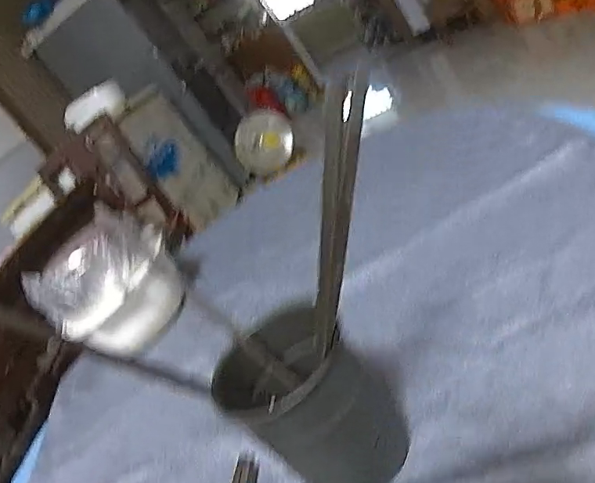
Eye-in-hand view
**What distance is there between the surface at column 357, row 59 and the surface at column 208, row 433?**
Roughly 4999 mm.

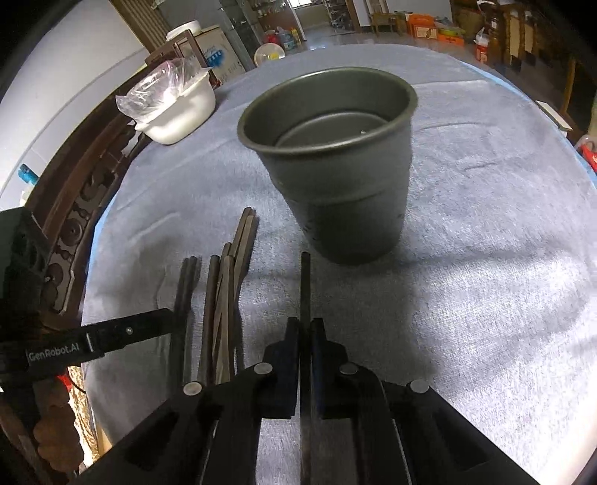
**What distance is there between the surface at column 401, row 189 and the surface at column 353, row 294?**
Roughly 71 mm.

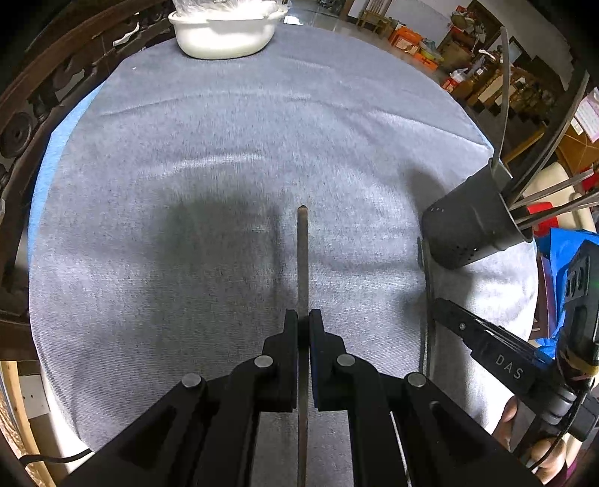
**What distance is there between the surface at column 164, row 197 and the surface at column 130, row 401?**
Roughly 156 mm.

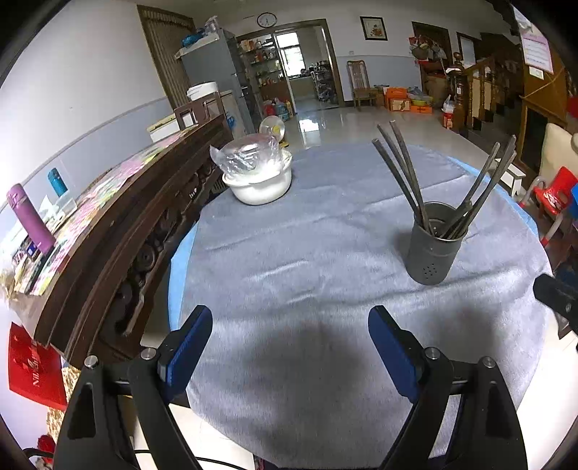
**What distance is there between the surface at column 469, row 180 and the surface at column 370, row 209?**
Roughly 323 mm.

